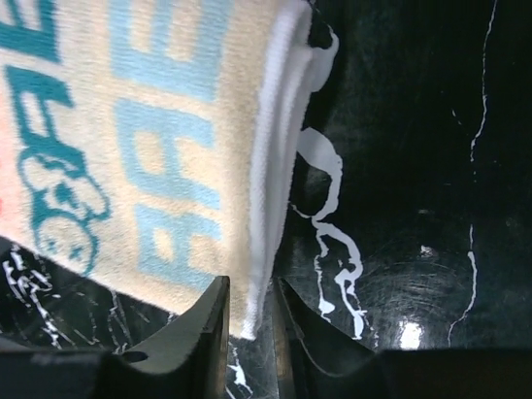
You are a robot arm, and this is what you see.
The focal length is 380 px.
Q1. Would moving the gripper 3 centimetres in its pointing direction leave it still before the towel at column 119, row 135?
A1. Yes

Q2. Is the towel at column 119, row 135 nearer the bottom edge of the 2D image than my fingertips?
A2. No

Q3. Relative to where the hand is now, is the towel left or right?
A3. Left

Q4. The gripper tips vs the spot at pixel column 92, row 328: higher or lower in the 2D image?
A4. Higher

